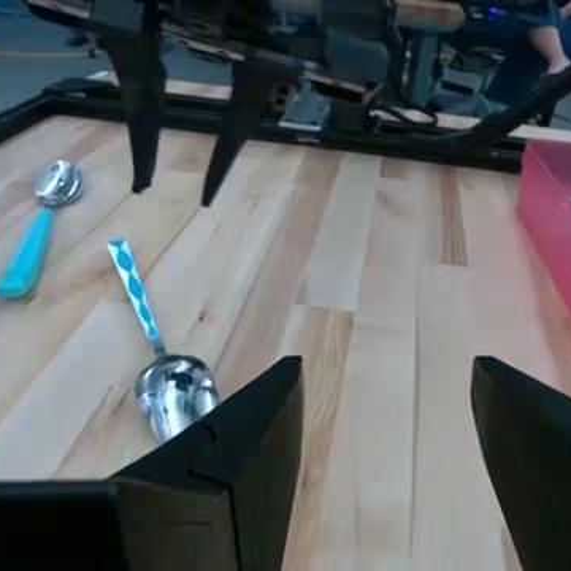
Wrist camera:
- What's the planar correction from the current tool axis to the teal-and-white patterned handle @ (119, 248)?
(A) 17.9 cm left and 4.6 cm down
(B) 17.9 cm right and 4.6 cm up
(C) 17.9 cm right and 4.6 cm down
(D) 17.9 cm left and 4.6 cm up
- (A) 17.9 cm left and 4.6 cm down
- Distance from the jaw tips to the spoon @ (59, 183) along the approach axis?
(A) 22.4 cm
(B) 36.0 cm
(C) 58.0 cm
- (B) 36.0 cm
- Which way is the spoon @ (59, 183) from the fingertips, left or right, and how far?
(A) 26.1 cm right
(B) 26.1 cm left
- (B) 26.1 cm left
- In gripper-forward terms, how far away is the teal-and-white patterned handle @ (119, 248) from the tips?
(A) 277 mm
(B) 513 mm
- (A) 277 mm
